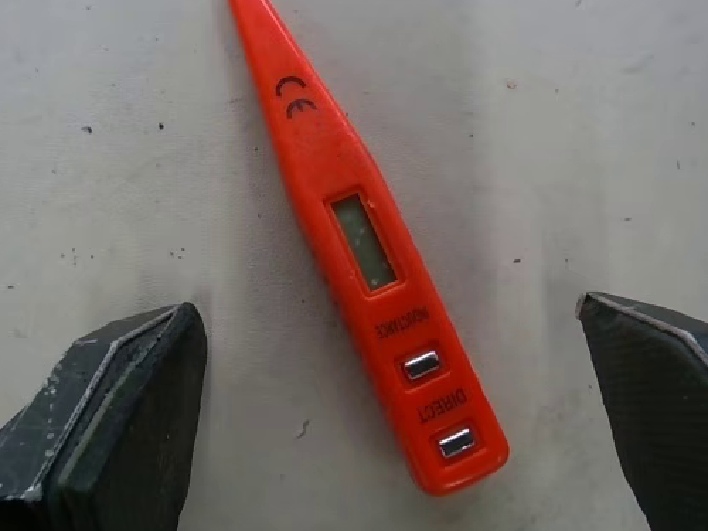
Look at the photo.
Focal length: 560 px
Question: Camera-to-tester screwdriver seen at 366,244 range, in centimeters? Roughly is fine.
Answer: Approximately 10 cm.

Question: Can you tell how far point 375,157 is from the camera, in centimeters? Roughly is fine.
Answer: Approximately 11 cm.

Question: Determine whether point 129,109 or point 647,91 is closer to the camera.
Answer: Point 129,109.

Question: So how far away from us is point 545,315 in this picture, in centimeters? Roughly is fine.
Answer: Approximately 11 cm.

Question: Measure how far point 375,157 and the tester screwdriver seen at 366,244 are from each other. Answer in centimeters. Roughly is fine.
Answer: Approximately 2 cm.

Question: Does the gap between the lens and point 548,196 exceed 20 cm? Write 1 for yes and 0 for no.
Answer: 0

Question: Tell me the distance from the camera to point 46,143. Answer in centimeters. Roughly is fine.
Answer: Approximately 10 cm.

Question: How far would I have to move to get from point 545,315 to point 647,91 in a straight line, in centimeters? Roughly is fine.
Answer: Approximately 6 cm.

